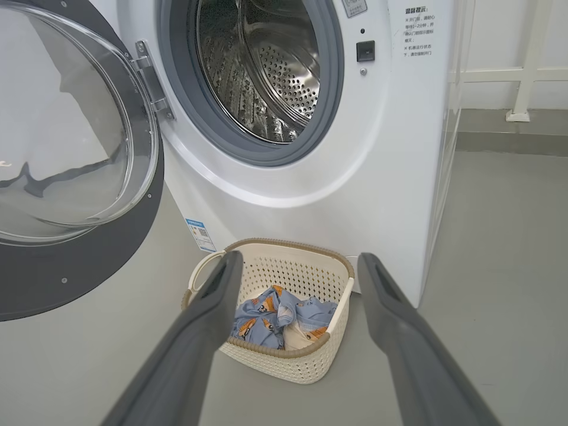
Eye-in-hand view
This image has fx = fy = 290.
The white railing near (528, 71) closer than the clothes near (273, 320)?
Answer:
No.
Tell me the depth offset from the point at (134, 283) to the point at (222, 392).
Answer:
Around -11.1 inches.
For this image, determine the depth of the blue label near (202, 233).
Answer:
Around 29.6 inches.
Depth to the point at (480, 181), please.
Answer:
Around 32.8 inches.
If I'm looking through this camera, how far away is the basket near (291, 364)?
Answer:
Around 16.4 inches.
